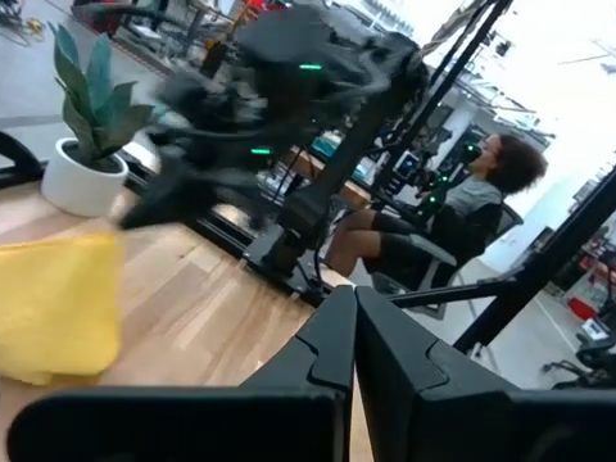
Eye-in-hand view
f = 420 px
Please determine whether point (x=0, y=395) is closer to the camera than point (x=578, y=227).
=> Yes.
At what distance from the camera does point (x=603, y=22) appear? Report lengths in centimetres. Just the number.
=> 393.9
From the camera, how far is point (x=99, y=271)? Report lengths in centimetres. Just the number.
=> 42.0
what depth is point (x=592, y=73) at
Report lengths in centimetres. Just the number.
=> 408.7
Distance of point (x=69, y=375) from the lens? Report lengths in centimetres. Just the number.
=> 38.8
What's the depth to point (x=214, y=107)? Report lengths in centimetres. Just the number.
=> 35.3
